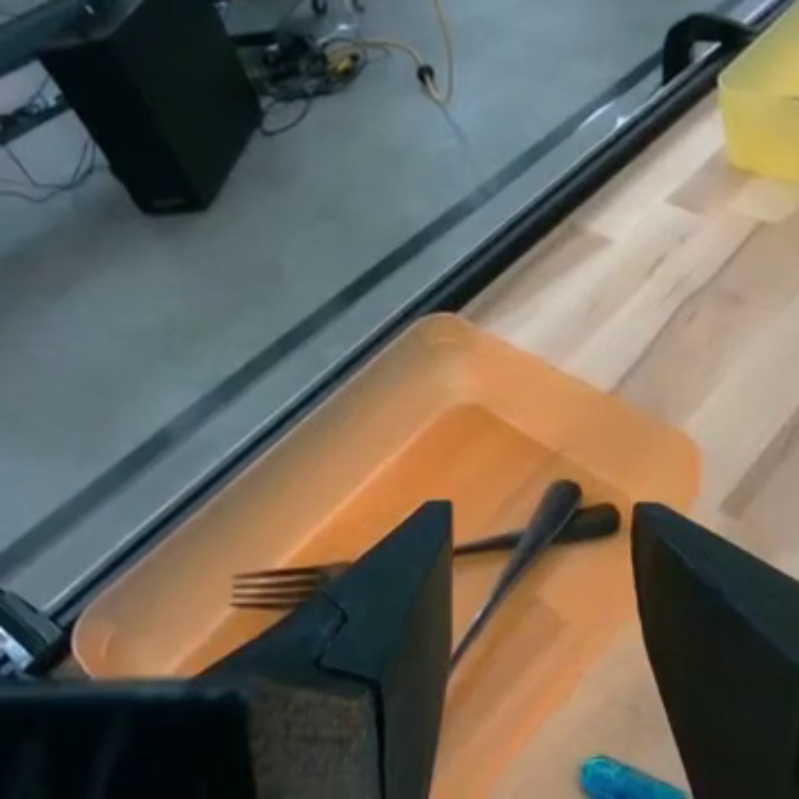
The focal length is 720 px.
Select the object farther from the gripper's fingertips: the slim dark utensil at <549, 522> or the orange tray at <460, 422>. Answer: The orange tray.
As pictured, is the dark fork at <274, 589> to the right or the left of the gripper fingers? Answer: Left.
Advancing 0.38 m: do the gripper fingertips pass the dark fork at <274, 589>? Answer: Yep.
